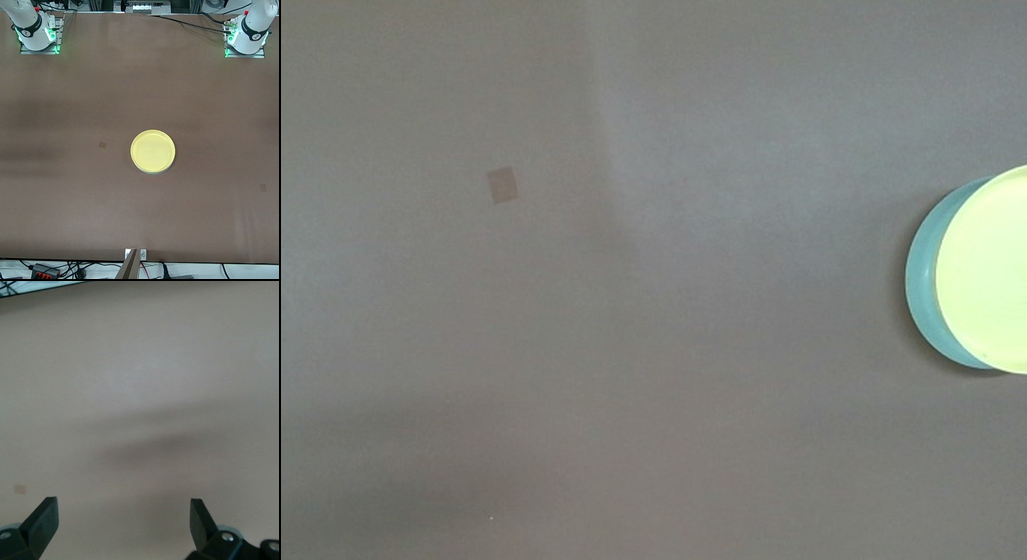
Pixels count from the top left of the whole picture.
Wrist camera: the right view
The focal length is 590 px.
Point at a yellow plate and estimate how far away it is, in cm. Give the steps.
Position in the image: (1003, 271)
Opposite edges: (993, 178), (993, 366)
Apparent size = 366 - 178 = 188 px
Real size ≈ 17.0 cm
Depth = focal length · real size / apparent size = 590 · 17.0 / 188 = 53.4 cm
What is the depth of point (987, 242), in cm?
53.3
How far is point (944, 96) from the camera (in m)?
0.53
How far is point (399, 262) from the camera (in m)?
0.54
